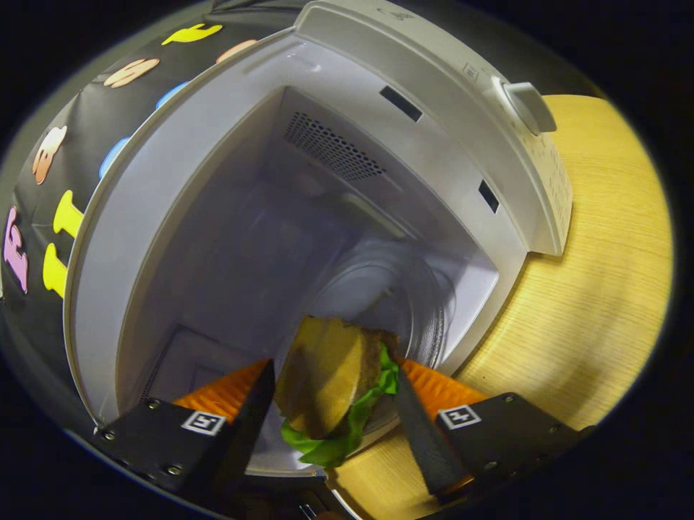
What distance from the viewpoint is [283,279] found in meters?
0.305

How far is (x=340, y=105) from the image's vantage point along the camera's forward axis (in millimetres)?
72

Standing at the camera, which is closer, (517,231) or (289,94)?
(289,94)

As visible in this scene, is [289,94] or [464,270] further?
[464,270]

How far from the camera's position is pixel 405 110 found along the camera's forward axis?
0.270 ft

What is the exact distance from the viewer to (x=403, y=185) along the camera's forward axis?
0.110 metres

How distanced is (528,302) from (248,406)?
0.187 metres

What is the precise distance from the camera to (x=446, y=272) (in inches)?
6.24

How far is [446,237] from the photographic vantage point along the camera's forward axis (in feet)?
0.449

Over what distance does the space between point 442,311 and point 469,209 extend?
77 mm

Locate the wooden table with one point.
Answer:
(603, 289)

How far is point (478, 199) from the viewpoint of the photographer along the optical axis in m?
0.106

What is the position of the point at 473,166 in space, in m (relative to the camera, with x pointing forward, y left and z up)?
(0.098, -0.064, 0.054)

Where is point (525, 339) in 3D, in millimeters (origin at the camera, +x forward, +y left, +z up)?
(121, -126, -61)

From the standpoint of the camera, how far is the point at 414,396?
0.082m

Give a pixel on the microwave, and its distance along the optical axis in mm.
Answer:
(437,107), 80 mm

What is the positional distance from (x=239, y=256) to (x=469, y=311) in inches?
10.32

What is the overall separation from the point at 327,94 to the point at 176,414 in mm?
145

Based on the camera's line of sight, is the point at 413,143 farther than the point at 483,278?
No
